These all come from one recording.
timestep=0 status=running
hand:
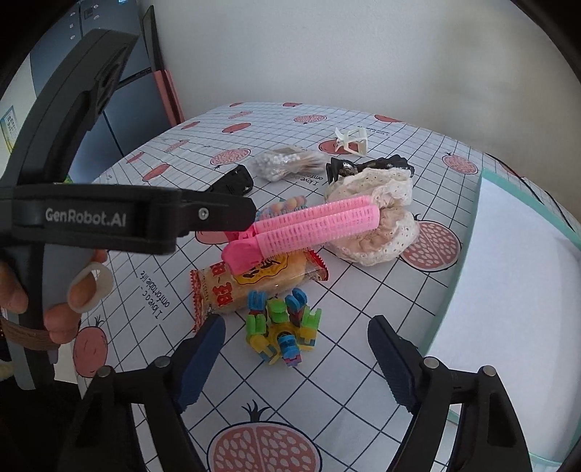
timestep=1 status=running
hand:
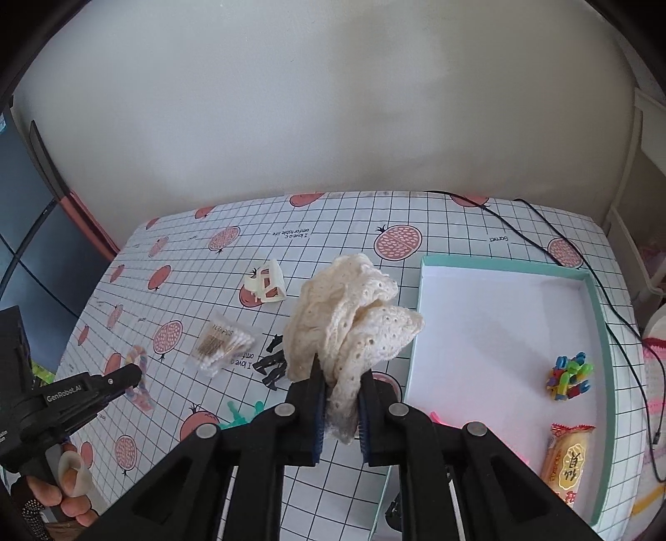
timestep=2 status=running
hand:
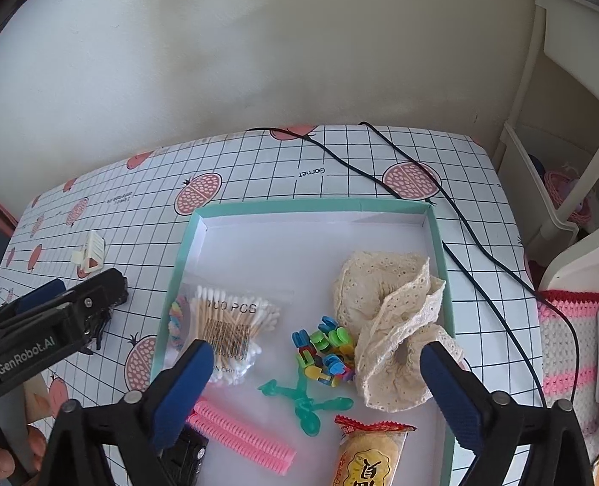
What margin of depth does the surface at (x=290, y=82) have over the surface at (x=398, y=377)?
Roughly 207 millimetres.

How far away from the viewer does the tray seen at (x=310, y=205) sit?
Roughly 237 millimetres.

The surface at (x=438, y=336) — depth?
Roughly 142 millimetres.

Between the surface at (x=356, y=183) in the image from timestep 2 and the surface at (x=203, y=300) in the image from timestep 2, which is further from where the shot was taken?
The surface at (x=356, y=183) in the image from timestep 2.

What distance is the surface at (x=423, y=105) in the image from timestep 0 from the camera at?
Roughly 372 millimetres.

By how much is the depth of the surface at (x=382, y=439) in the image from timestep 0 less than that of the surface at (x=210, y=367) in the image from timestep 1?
167 millimetres.

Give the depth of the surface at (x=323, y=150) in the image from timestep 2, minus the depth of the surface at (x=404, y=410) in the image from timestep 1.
236 millimetres.

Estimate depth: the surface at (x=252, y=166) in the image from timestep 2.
Roughly 319 millimetres.

